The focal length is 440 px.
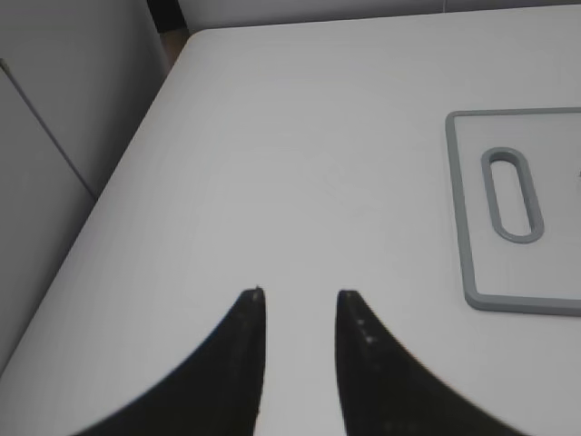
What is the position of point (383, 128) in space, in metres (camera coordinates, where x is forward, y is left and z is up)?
(0.493, -0.100, 0.084)

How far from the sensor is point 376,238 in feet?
1.318

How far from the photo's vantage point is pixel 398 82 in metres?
0.540

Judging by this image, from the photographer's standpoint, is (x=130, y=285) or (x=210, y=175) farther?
(x=210, y=175)

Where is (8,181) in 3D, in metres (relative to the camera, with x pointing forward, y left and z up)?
(0.395, 0.250, 0.021)

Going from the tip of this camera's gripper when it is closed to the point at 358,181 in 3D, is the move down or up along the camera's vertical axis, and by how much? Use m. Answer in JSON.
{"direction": "up", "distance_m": 0.056}

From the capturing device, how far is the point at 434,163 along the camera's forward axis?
1.470 ft

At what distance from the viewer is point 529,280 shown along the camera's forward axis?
35.2 cm

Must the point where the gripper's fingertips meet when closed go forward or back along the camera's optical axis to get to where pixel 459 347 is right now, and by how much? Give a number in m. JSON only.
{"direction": "forward", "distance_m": 0.210}

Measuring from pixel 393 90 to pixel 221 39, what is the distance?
0.957 feet

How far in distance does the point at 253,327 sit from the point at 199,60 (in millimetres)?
611

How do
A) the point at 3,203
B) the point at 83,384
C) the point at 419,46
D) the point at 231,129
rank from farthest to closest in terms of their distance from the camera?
the point at 419,46 > the point at 231,129 > the point at 3,203 > the point at 83,384

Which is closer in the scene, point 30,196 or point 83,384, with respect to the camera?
point 83,384

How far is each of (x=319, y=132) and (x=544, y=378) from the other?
31.7cm

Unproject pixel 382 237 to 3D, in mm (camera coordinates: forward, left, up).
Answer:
(402, -81, -30)

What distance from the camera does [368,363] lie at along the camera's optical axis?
0.268ft

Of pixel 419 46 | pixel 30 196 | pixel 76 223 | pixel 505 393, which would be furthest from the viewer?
pixel 419 46

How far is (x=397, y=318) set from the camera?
351 mm

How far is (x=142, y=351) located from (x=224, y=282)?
0.086 metres

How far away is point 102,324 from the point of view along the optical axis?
0.390m

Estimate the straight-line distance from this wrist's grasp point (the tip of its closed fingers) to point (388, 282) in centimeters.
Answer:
26.5

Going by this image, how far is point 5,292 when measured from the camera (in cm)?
38.8

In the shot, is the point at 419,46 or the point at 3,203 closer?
the point at 3,203

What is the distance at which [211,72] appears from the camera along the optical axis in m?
0.622

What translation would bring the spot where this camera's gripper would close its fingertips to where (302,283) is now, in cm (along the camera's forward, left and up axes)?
(26.4, -0.6, -3.6)

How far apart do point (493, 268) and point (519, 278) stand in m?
0.020

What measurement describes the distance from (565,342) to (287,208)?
25.2cm
